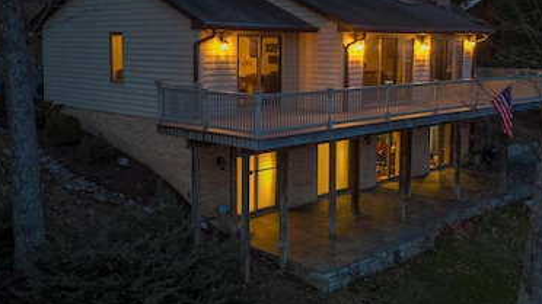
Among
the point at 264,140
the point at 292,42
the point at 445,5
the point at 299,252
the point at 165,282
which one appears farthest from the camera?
the point at 445,5

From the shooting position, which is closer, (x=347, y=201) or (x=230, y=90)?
(x=230, y=90)

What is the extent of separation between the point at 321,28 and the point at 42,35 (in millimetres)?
8796

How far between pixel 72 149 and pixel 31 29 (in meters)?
4.39

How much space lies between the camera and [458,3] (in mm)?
31853

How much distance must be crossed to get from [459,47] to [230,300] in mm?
15445

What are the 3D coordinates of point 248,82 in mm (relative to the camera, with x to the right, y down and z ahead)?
(-609, -1902, 14621)

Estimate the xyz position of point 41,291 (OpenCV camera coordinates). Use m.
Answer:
(-2.90, 1.76, 7.05)

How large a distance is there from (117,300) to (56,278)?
851mm

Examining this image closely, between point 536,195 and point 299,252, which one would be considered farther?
point 299,252

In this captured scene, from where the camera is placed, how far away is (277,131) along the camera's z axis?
36.2 feet

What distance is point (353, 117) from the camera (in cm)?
1273

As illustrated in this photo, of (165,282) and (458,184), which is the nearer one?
(165,282)

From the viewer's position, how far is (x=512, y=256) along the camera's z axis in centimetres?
1429

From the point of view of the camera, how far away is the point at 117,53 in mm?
15021

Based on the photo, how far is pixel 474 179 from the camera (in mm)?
20554

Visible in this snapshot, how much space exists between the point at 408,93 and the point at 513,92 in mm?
6224

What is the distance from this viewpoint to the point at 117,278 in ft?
23.1

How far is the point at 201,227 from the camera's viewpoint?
13.3 m

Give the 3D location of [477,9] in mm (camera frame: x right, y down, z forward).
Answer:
(12194, -8441, 31331)

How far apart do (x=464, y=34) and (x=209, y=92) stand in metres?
11.7

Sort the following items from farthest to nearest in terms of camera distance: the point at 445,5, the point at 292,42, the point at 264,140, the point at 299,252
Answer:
the point at 445,5 > the point at 292,42 > the point at 299,252 > the point at 264,140

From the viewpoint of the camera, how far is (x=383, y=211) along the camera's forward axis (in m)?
16.1
